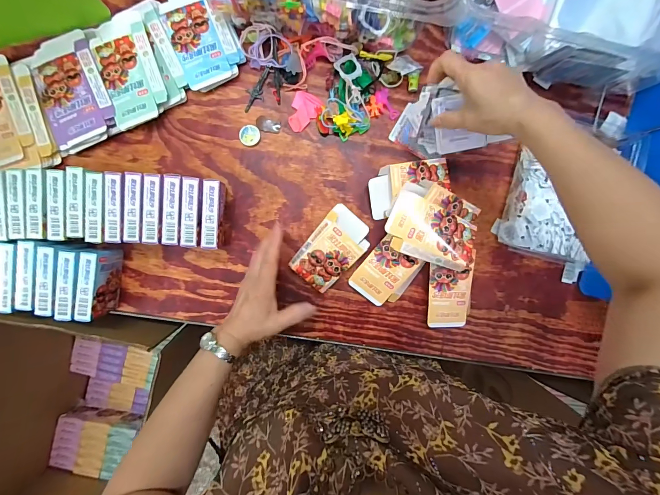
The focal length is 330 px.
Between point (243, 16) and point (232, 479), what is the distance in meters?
0.541

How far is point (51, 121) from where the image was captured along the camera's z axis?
1.524ft

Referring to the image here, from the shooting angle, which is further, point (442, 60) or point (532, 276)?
point (532, 276)

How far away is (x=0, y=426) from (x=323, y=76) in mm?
865

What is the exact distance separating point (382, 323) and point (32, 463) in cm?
91.8

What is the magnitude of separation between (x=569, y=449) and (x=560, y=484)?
0.028 meters

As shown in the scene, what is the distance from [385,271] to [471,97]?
0.829 feet

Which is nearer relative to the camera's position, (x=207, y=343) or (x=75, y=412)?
(x=207, y=343)

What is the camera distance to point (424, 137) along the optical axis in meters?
0.466

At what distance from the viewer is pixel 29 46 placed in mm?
489

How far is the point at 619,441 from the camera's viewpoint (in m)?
0.210

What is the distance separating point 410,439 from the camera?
242 mm

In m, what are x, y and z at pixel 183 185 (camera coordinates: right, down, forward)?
(-0.193, -0.082, 0.431)

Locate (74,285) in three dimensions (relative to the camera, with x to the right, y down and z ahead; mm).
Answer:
(-342, 51, 436)

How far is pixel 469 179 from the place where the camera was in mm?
513

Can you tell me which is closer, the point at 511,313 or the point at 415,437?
the point at 415,437

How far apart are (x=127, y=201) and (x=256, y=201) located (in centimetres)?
17.0

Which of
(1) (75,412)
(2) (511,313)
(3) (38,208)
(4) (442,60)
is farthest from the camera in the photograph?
(1) (75,412)

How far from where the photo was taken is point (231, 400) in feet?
1.719

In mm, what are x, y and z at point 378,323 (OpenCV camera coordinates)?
(78, 120, 519)

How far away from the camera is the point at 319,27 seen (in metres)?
0.468

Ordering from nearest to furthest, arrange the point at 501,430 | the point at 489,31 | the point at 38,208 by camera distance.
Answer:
the point at 501,430
the point at 38,208
the point at 489,31

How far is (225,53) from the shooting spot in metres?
0.476
